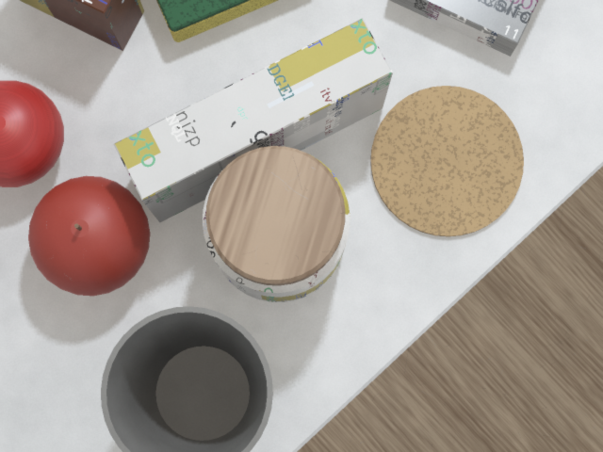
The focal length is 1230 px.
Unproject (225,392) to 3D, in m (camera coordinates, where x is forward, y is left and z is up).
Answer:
(0.737, 0.046, -0.100)

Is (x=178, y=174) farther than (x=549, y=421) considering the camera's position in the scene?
No

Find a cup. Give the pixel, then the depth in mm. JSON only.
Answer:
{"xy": [187, 384], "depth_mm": 737}

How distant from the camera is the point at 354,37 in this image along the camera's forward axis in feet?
2.24

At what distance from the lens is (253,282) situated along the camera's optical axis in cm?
67.2

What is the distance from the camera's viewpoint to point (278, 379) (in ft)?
2.43

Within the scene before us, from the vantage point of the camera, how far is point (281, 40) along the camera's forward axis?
771mm

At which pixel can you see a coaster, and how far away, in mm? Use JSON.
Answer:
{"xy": [447, 161], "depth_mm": 757}

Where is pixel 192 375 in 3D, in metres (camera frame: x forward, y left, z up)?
(0.738, 0.066, -0.090)

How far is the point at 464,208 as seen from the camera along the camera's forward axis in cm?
75.3

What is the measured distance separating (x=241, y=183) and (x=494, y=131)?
0.18m

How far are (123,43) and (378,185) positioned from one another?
18.1 cm

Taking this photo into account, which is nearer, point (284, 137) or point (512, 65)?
point (284, 137)

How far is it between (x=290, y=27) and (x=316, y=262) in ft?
0.61

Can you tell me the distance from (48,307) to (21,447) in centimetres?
8.5

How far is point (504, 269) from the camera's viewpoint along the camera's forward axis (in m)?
1.42

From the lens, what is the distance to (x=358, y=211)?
756mm

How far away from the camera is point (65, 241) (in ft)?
2.26

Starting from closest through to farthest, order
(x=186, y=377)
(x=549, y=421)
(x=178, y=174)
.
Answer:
1. (x=178, y=174)
2. (x=186, y=377)
3. (x=549, y=421)
